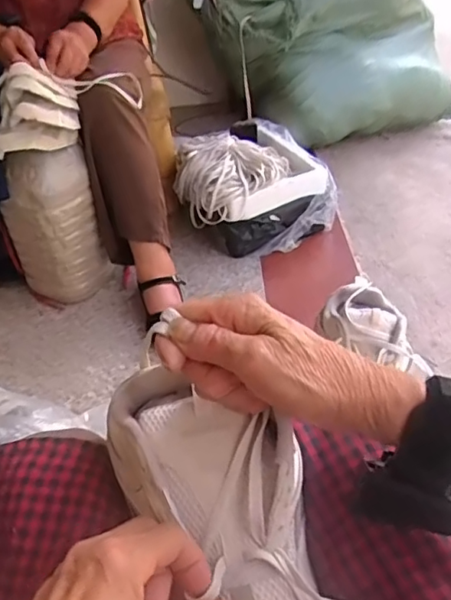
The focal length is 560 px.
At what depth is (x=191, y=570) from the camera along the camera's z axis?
315mm

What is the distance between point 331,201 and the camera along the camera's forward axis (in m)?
1.281

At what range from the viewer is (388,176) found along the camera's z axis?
155.4cm

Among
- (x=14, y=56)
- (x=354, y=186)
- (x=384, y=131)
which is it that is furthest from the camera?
(x=384, y=131)

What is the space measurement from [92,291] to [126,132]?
0.350m

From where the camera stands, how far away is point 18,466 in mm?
366

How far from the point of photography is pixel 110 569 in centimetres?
26.3

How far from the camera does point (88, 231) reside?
3.763 feet

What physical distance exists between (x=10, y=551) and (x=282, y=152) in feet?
3.842

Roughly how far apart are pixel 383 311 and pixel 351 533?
397 millimetres

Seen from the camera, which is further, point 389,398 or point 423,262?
point 423,262

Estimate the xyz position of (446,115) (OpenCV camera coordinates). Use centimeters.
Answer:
(70.7, -59.2, 180.0)

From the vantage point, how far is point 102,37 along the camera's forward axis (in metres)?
1.128

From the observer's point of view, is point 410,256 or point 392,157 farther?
point 392,157

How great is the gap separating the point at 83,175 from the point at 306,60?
733mm

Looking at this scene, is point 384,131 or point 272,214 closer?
point 272,214

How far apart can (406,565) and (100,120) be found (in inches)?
37.27

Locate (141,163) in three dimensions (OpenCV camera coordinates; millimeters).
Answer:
(-161, -261, 1064)

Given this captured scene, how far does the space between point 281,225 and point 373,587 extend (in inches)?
39.20

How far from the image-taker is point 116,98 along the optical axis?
1.057 meters

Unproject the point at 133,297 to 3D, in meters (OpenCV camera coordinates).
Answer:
(-0.202, -0.005, 1.222)

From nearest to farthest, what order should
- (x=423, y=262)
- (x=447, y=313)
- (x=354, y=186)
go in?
(x=447, y=313)
(x=423, y=262)
(x=354, y=186)

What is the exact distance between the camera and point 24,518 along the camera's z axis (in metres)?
0.344
